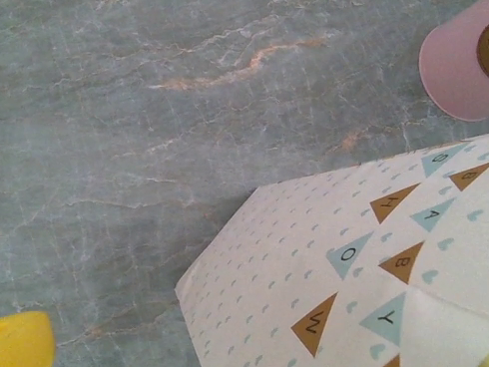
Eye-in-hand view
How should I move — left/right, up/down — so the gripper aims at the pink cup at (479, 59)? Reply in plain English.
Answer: 212 mm right and 17 mm up to line up with the pink cup at (479, 59).
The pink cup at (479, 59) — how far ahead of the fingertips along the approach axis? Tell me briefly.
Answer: Still 268 mm.
